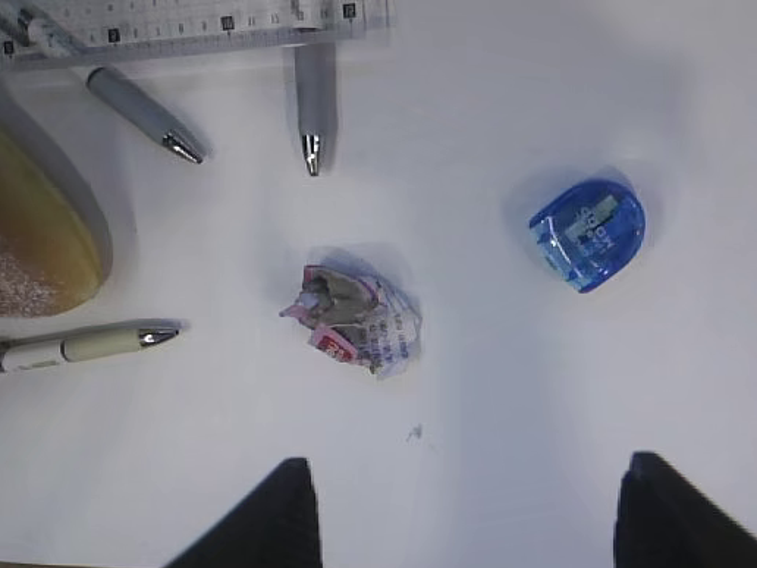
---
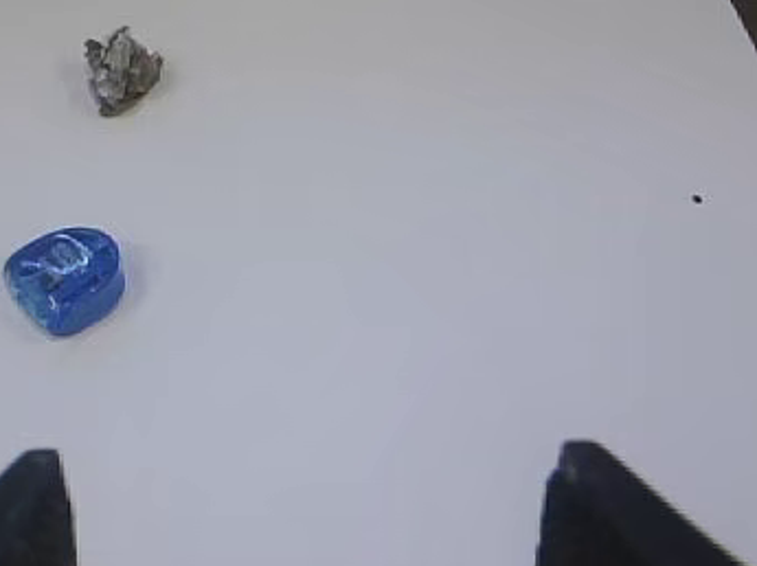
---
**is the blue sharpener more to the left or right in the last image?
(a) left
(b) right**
a

